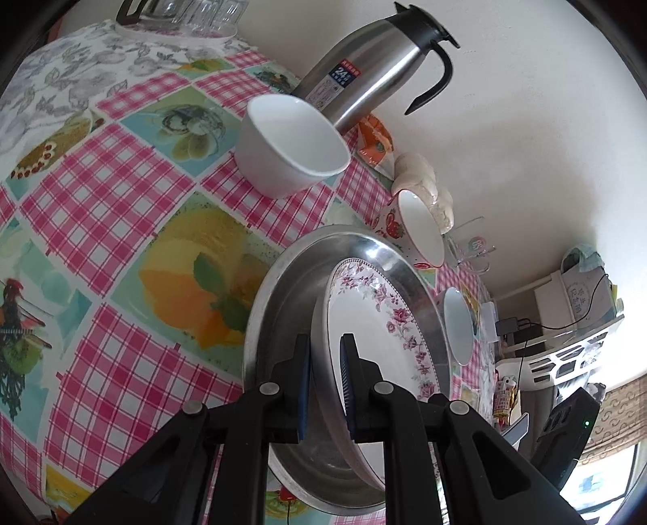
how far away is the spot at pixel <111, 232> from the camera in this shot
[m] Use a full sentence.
From the viewpoint of this photo, the spot at pixel <111, 232> is 0.13 m away.

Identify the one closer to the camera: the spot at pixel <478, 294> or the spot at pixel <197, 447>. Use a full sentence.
Of the spot at pixel <478, 294> and the spot at pixel <197, 447>, nearest the camera position is the spot at pixel <197, 447>.

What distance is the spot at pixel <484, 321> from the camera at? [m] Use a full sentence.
The camera sees the spot at pixel <484, 321> at a depth of 0.57 m.

